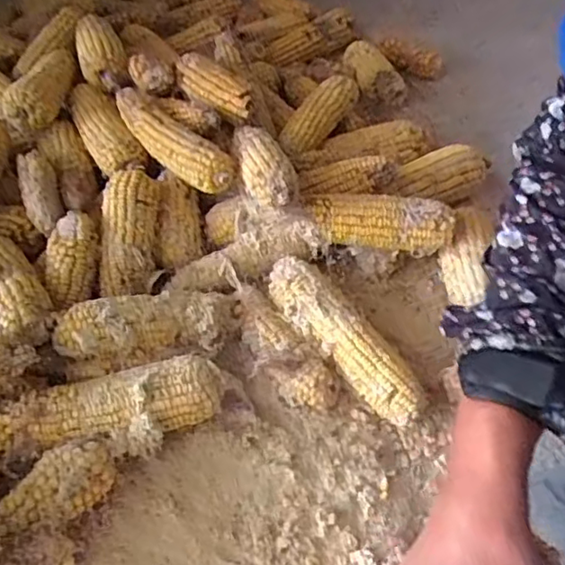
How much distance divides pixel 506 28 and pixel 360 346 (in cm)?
82.4

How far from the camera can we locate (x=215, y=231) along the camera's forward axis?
0.66 metres

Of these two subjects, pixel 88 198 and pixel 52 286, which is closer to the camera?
pixel 52 286

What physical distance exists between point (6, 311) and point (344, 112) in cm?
48.9

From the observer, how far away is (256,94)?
0.73 metres

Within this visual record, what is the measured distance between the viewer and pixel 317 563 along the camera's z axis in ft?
1.49

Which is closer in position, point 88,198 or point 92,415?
point 92,415

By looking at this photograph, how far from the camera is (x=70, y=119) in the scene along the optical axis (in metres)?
0.73

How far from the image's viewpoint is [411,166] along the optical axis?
696 mm

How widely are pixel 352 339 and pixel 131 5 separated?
0.88 m

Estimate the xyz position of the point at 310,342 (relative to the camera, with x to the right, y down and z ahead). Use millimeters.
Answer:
(27, 57, 552)

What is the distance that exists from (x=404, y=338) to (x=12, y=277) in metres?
0.39

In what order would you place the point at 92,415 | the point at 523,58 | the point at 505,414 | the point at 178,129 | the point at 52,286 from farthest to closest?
the point at 523,58, the point at 178,129, the point at 52,286, the point at 92,415, the point at 505,414

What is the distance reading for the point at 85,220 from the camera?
24.19 inches

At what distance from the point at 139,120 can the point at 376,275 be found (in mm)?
327

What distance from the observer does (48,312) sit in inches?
20.82

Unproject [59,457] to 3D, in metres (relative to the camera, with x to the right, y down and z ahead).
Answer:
(-0.178, 0.140, 0.464)

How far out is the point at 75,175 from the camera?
0.67 metres

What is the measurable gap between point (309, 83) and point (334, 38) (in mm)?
142

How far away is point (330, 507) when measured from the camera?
487 mm

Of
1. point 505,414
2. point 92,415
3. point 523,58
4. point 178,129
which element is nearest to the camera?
point 505,414

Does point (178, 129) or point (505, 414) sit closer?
point (505, 414)

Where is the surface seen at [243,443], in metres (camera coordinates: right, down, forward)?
(-0.035, 0.145, 0.519)
